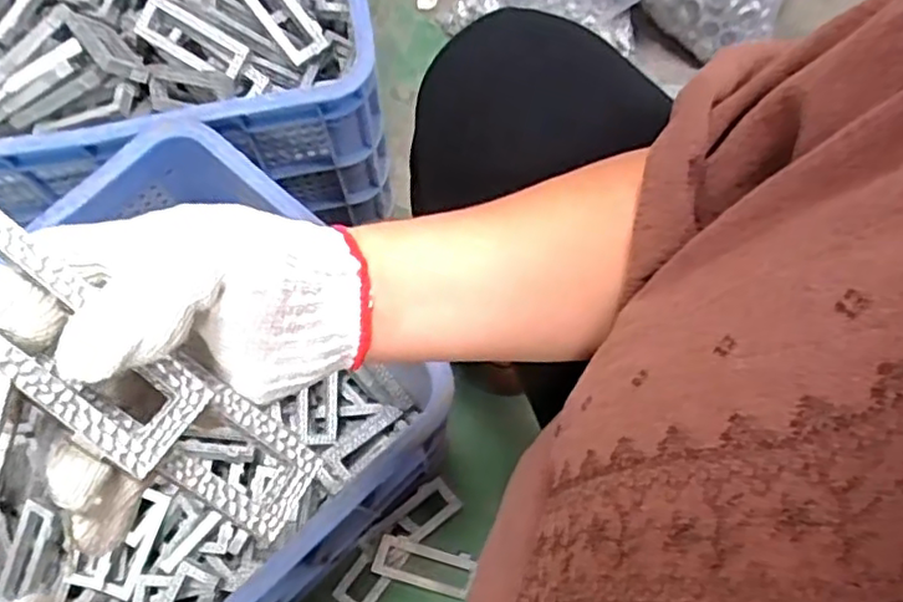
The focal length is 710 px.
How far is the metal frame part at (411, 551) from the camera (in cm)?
74.7
